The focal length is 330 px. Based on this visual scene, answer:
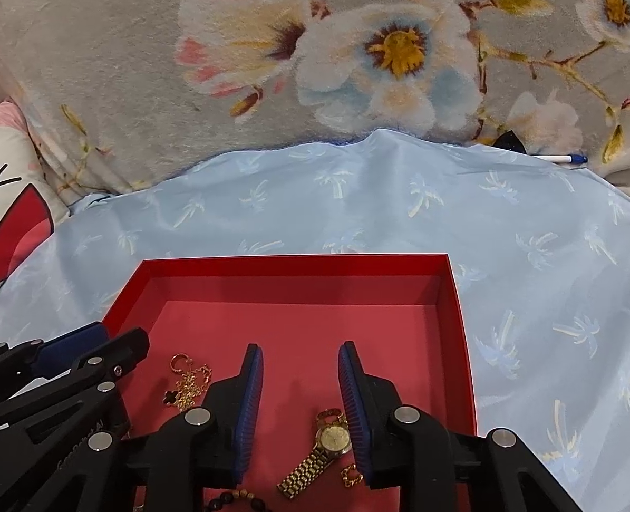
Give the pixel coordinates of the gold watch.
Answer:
[324, 450]

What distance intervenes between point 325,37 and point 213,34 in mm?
128

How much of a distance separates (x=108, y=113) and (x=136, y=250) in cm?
23.4

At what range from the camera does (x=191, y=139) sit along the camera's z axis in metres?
0.43

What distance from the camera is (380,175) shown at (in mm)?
334

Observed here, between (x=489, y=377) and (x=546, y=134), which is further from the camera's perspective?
(x=546, y=134)

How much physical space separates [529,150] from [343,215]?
292 millimetres

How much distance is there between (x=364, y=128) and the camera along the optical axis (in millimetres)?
396

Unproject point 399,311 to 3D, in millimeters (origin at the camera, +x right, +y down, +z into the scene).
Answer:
(62, 40, 233)

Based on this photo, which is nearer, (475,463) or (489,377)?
(475,463)

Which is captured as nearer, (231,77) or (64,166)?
(231,77)

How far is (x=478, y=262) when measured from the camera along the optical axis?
0.25m

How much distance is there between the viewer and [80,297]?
29.5cm

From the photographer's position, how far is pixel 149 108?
1.249 feet

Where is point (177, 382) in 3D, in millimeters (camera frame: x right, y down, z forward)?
(-99, 91, 208)

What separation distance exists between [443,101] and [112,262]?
17.41 inches

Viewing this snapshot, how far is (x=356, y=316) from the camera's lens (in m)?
0.23

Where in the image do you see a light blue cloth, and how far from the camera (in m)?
[561,288], 0.217 m

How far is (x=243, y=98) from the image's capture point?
37.4cm
